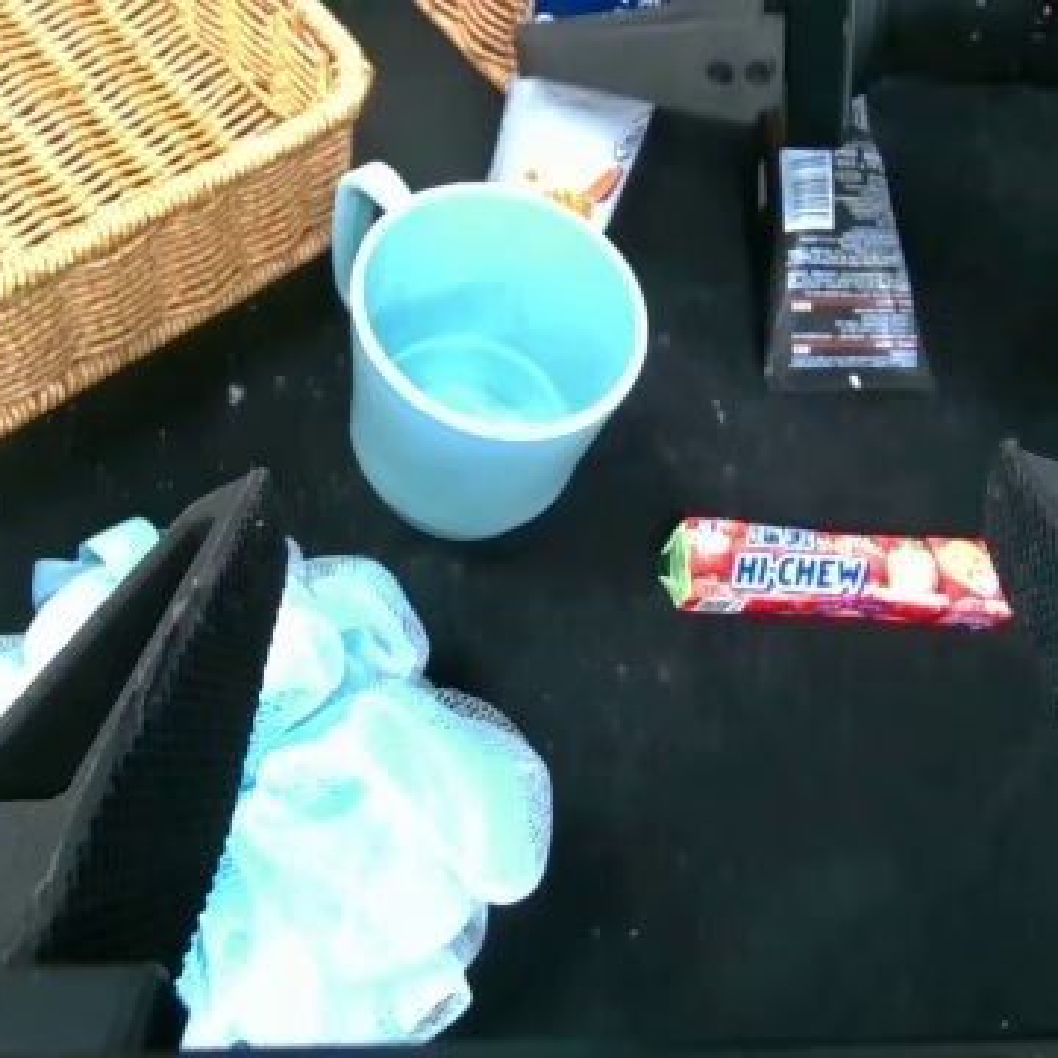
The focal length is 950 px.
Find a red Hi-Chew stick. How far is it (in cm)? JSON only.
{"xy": [747, 568], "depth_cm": 32.0}
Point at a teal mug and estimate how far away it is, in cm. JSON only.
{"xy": [489, 289], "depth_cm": 29.2}
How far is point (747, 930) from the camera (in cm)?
29.1
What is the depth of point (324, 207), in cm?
32.9
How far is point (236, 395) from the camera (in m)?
0.32
